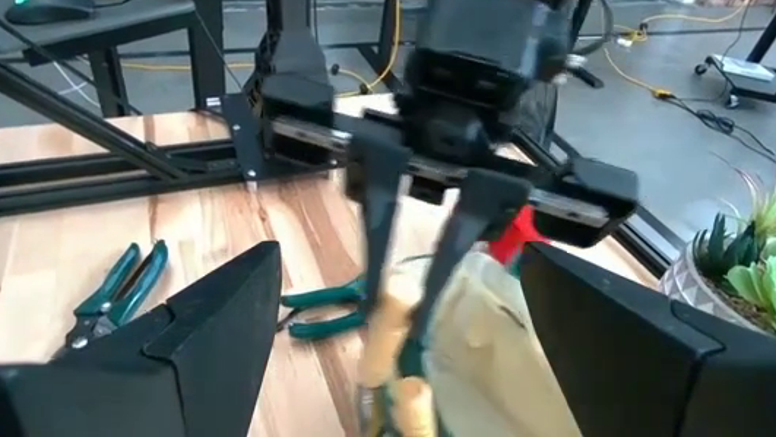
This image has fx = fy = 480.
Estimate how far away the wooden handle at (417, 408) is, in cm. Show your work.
True size: about 1.9 cm
Edges: (393, 410), (431, 407)
Apparent size = sqrt((431 - 393)^2 + (410 - 407)^2) = 38 px
Distance = focal length * true size / apparent size = 480 * 1.9 / 38 = 24.0 cm
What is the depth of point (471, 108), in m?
0.223
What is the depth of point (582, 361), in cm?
8.3
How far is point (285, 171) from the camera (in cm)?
61.4
